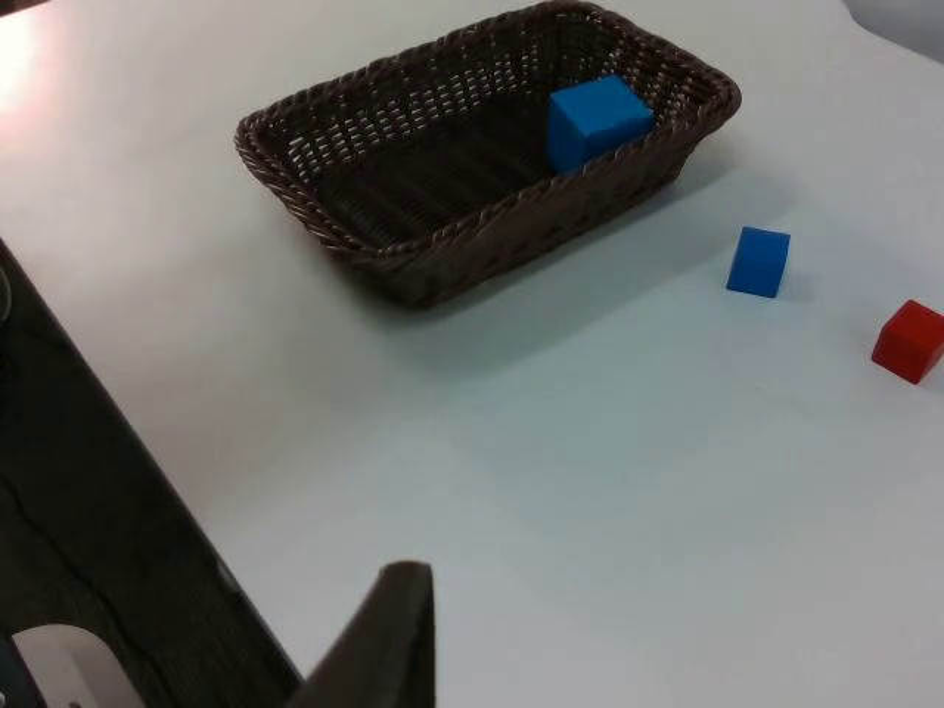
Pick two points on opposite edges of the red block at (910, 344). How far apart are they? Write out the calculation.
Physical size ≈ 3.8 cm
Edges: (895, 372), (930, 310)
Size in the image = √((930 − 895)² + (372 − 310)²) = 71 px
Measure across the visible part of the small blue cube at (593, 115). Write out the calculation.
Physical size ≈ 6.3 cm
Edges: (547, 139), (634, 96)
Size in the image = √((634 − 547)² + (139 − 96)²) = 97 px
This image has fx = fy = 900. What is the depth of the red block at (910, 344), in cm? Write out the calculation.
Depth = focal length × physical size ÷ size in the image = 900 × 3.8 ÷ 71 = 48.2 cm
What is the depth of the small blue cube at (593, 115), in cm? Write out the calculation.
Depth = focal length × physical size ÷ size in the image = 900 × 6.3 ÷ 97 = 58.5 cm
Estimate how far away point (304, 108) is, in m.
0.599
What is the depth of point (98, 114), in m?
0.711
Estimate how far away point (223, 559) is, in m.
0.440
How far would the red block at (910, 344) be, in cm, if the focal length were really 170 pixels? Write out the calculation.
Depth = focal length × physical size ÷ size in the image = 170 × 3.8 ÷ 71 = 9.1 cm
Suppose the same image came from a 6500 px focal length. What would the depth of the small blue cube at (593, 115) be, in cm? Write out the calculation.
Depth = focal length × physical size ÷ size in the image = 6500 × 6.3 ÷ 97 = 422.2 cm
